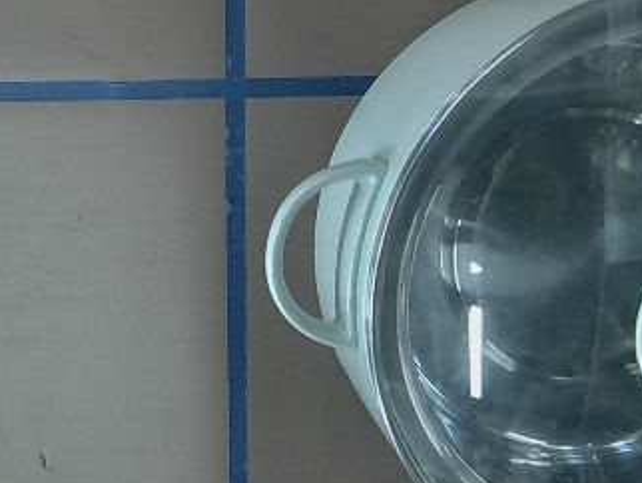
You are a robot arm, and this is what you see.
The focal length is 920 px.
<question>In the actual world, the surface at column 126, row 270 is how far from the surface at column 427, row 28 (millimetres)?</question>
<answer>192 mm.</answer>
<question>i need the depth for the surface at column 509, row 80
Give it in millimetres.</question>
<answer>336 mm.</answer>
<question>does the surface at column 329, row 60 exceed 900 mm in distance from the camera
(yes/no)</question>
<answer>No.</answer>
<question>From where this photo was taken, how far away is the surface at column 509, row 272 (millimetres)?</question>
<answer>442 mm.</answer>
<question>Can you tell how far the surface at column 427, row 28 is from the camera (millimetres)?</question>
<answer>457 mm.</answer>
